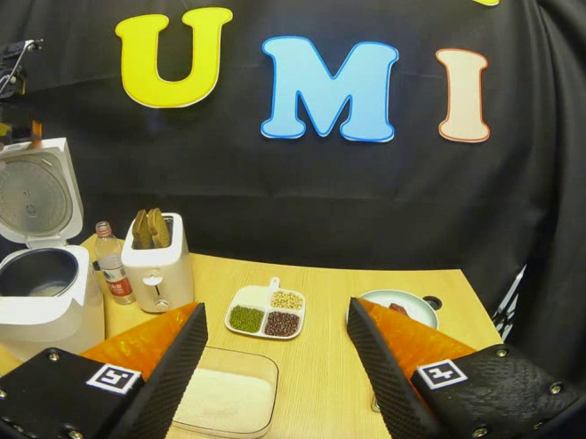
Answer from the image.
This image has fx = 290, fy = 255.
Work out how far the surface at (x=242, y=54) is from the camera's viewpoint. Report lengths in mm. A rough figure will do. Roughly 602 mm.
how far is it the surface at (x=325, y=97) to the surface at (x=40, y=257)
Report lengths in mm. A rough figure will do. Roughly 803 mm.
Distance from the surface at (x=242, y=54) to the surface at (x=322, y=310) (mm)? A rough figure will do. Roughly 724 mm.
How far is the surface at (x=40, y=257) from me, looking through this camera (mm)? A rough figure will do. Roughly 423 mm.
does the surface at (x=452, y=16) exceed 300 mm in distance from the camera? Yep.
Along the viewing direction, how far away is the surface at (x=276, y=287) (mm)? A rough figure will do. Roughly 648 mm.
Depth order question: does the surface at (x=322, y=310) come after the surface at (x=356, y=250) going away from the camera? Nope.
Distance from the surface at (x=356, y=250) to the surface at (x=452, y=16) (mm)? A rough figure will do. Roughly 872 mm.
